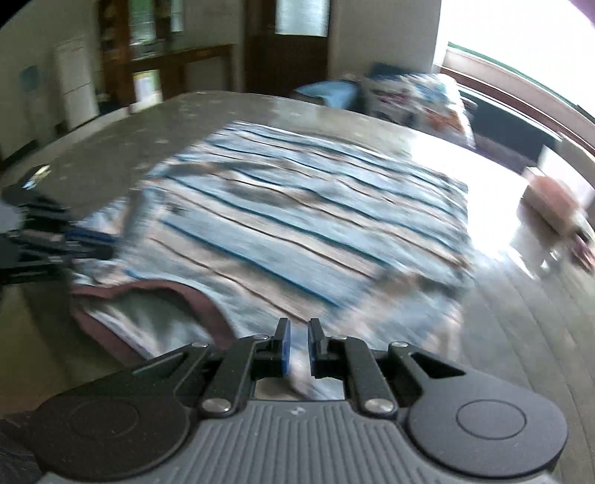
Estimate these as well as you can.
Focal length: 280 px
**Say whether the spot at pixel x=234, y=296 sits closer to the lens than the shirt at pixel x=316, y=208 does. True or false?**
True.

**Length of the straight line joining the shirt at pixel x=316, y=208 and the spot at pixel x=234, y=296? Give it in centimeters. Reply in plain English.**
Straight-line distance, the shirt at pixel x=316, y=208 to the spot at pixel x=234, y=296: 13.7 cm.

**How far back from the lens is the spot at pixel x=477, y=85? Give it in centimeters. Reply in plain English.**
The distance from the camera to the spot at pixel x=477, y=85 is 145.7 cm.

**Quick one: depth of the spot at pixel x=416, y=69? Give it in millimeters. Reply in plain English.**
The range from the camera to the spot at pixel x=416, y=69 is 1465 mm.

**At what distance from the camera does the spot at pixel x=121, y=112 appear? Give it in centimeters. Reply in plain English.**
The spot at pixel x=121, y=112 appears at a camera distance of 294.1 cm.

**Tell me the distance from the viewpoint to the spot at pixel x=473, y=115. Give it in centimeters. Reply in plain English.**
In camera coordinates, the spot at pixel x=473, y=115 has a depth of 132.0 cm.

